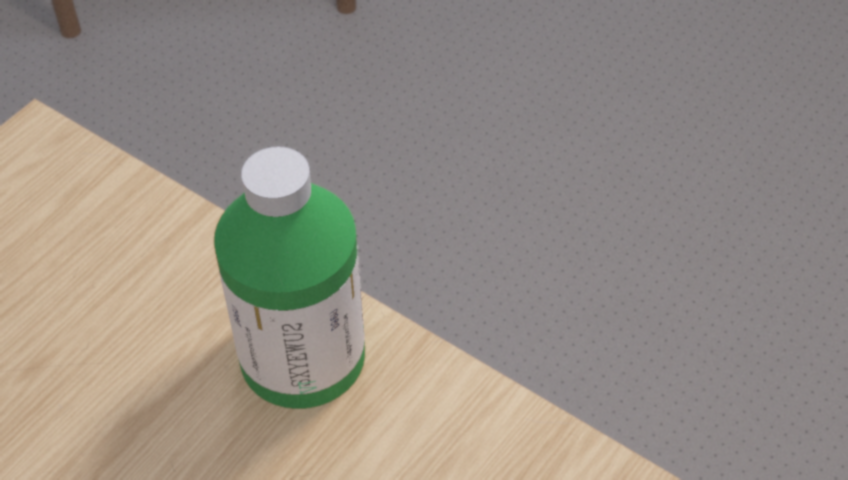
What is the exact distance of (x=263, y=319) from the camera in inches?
24.27

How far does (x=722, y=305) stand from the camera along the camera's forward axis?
1.498 metres

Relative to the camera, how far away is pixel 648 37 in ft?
5.833

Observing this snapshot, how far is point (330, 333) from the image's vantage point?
2.081 feet

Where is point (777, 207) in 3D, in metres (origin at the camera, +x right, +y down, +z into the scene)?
(0.430, -0.040, 1.588)

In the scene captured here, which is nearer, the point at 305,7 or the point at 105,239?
the point at 105,239

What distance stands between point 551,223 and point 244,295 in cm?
99.9

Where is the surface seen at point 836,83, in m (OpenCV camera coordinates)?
(0.543, -0.206, 1.720)

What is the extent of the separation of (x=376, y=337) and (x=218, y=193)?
941mm

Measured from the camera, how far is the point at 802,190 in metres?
1.605

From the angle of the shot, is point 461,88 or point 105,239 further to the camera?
point 461,88

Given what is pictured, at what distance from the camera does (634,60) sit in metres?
1.750

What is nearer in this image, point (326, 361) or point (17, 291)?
point (326, 361)

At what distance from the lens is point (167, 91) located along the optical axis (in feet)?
5.651

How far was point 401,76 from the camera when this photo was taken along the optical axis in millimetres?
1736

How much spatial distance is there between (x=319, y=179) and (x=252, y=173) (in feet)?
3.425

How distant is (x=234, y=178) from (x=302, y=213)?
105.3 cm
